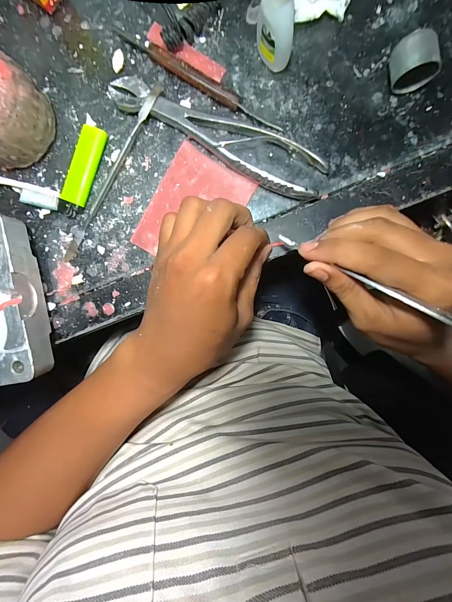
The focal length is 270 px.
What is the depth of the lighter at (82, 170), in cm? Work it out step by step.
Opposite edges: (98, 127), (69, 217)
True span across the view ~ 8.4 cm
Span in the image = sqrt((98 - 69)**2 + (217 - 127)**2) = 95 px
Depth = focal length * true span / span in the image = 270 * 8.4 / 95 = 23.9 cm
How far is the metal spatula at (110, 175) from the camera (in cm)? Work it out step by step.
Opposite edges: (159, 85), (65, 263)
True span across the view ~ 17.8 cm
Span in the image = sqrt((159 - 65)**2 + (263 - 85)**2) = 201 px
Depth = focal length * true span / span in the image = 270 * 17.8 / 201 = 23.9 cm
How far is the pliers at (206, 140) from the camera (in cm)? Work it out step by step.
Opposite edges: (109, 89), (318, 194)
True span across the view ~ 19.9 cm
Span in the image = sqrt((318 - 109)**2 + (194 - 89)**2) = 234 px
Depth = focal length * true span / span in the image = 270 * 19.9 / 234 = 23.0 cm
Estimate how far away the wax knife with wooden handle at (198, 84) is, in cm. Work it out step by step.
Opposite edges: (117, 28), (282, 133)
True span across the view ~ 16.5 cm
Span in the image = sqrt((282 - 117)**2 + (133 - 28)**2) = 196 px
Depth = focal length * true span / span in the image = 270 * 16.5 / 196 = 22.7 cm
